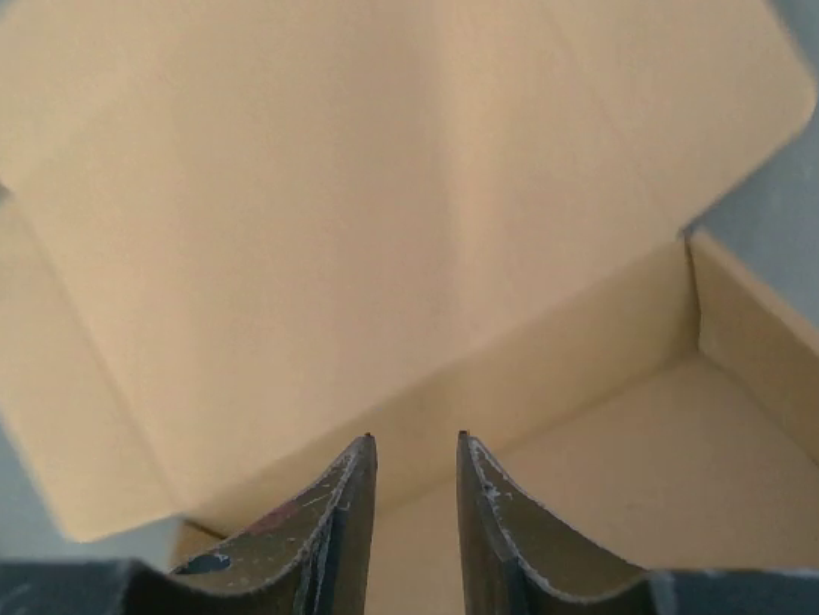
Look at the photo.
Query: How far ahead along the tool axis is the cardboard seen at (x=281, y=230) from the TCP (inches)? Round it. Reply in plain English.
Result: I'd say 6 inches.
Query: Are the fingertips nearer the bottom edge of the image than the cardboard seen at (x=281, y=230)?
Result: Yes.
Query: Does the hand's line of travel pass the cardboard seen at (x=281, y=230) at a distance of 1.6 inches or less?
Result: no
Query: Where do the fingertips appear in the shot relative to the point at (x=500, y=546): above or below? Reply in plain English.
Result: The fingertips appear above the point at (x=500, y=546) in the shot.
